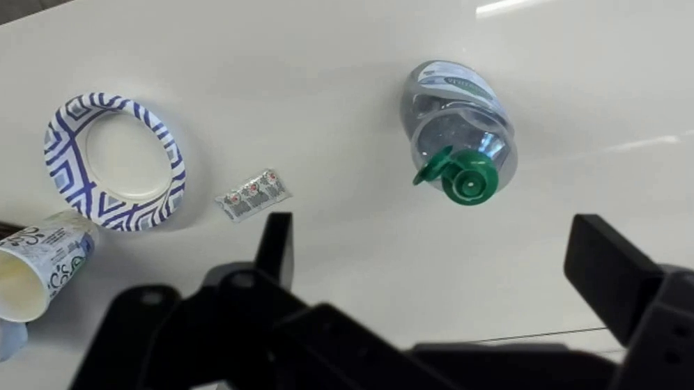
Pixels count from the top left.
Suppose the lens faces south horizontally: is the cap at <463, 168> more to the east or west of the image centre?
West

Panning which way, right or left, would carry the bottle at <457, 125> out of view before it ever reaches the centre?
Left

